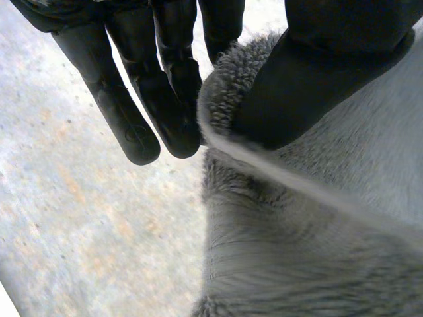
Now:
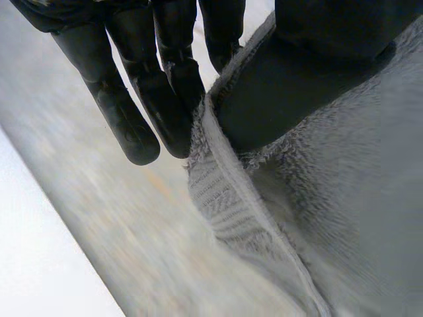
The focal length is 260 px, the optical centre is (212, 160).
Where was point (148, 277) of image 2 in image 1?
[40, 264]
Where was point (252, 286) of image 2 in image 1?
[134, 280]
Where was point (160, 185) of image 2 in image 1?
[71, 182]
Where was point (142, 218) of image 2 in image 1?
[45, 209]
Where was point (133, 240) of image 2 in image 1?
[31, 228]
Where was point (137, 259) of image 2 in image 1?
[32, 247]
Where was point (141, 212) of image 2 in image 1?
[46, 204]
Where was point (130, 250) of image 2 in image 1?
[26, 237]
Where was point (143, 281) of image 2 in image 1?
[35, 267]
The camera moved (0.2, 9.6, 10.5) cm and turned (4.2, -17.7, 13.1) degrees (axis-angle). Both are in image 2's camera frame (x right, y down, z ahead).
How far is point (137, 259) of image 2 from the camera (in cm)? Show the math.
Same point in image 1: (32, 247)
Lens distortion: small
Corrected for the turn = (32, 247) rotated by (-4.2, 17.7, -13.1) degrees = (151, 282)
Parallax in y = 282 − 259 = 23 px
Pixels from centre = 282 − 160 = 122 px
Depth = (focal length × move down − pixels from centre × move ahead) / parallax = (260 × 9.6 − 122 × 10.5) / 23 = (2496 − 1281) / 23 = 1215 / 23 = 52.8 cm
